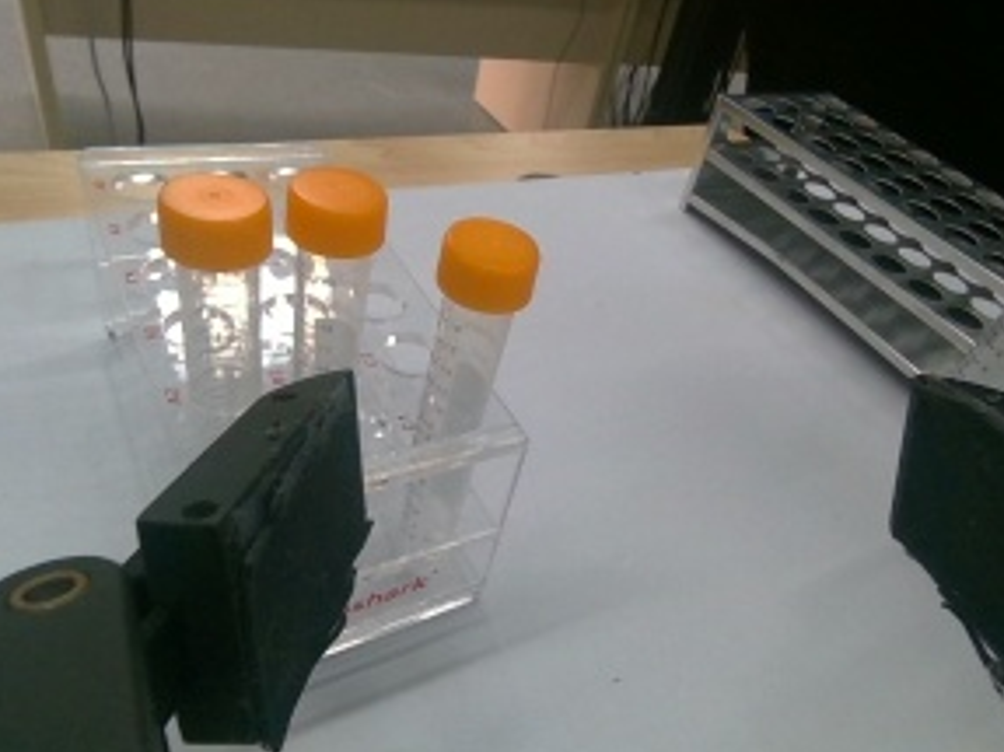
For the orange cap at (x=337, y=197), the width is 0.8 inches.
